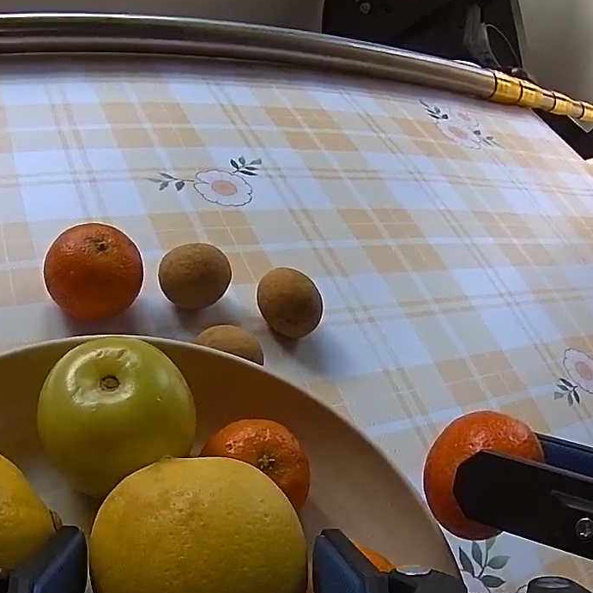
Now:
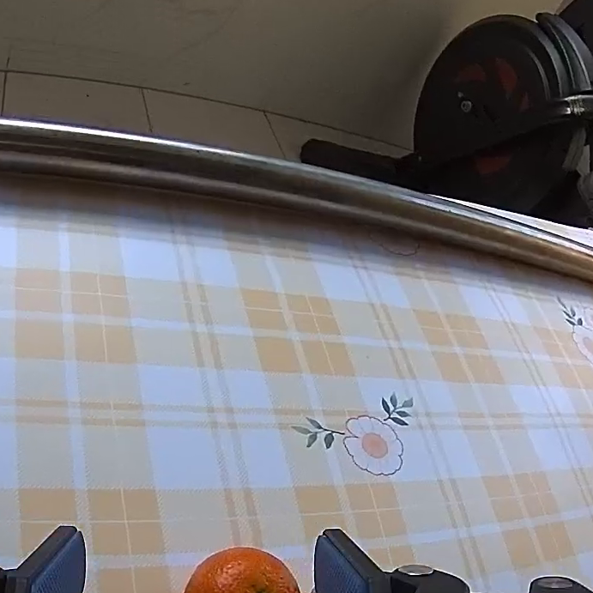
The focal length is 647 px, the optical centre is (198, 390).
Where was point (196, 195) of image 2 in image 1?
[64, 51]
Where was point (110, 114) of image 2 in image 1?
hidden
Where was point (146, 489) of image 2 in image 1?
[22, 222]
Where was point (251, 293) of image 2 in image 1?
[111, 104]
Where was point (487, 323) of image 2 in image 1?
[340, 114]
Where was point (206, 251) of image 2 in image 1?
[72, 85]
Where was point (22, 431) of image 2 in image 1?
out of view
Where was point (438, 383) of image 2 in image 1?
[288, 150]
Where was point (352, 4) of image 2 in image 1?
out of view
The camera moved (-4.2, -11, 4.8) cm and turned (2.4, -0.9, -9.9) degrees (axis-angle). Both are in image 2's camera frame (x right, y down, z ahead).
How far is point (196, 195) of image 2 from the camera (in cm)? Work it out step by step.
Match in image 1: (64, 51)
Lens distortion: too large to triangulate
Depth ≈ 33.0 cm
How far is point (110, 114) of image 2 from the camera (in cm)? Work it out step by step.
Match in image 1: hidden, so can't triangulate
Depth ≈ 120.0 cm
